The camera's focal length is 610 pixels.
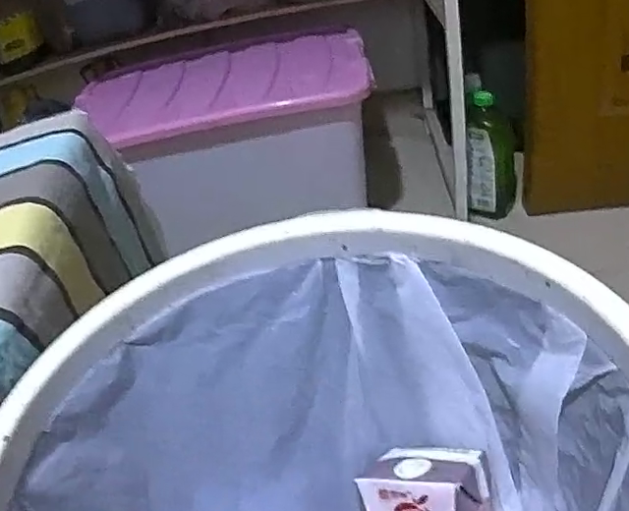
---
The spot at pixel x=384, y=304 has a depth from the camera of 25 cm.
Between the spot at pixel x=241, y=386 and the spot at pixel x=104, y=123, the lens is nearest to the spot at pixel x=241, y=386.
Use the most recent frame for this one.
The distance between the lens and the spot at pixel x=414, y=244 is 24 cm.
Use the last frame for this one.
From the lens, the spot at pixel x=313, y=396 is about 27 cm away.
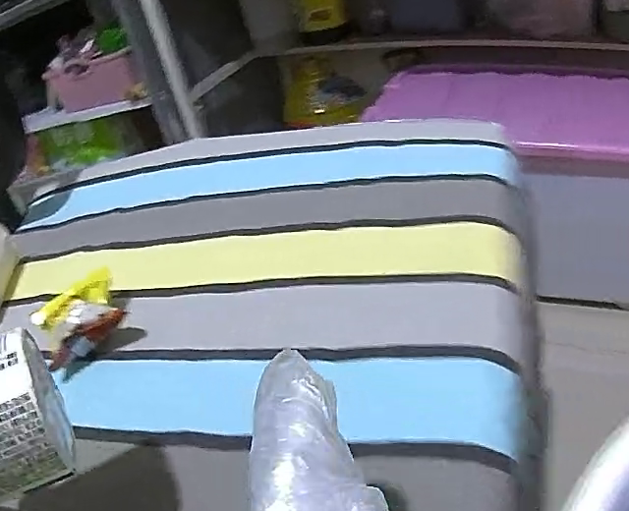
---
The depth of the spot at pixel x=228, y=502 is 21 cm.
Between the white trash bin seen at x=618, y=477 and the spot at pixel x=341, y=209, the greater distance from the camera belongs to the spot at pixel x=341, y=209.
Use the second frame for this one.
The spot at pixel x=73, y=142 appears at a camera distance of 126 cm.
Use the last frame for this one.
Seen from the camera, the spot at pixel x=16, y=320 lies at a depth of 36 cm.
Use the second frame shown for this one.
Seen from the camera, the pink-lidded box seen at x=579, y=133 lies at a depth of 81 cm.
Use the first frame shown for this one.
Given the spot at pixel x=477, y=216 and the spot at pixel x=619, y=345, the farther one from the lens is the spot at pixel x=477, y=216.
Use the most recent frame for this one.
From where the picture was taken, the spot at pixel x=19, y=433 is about 15 cm away.
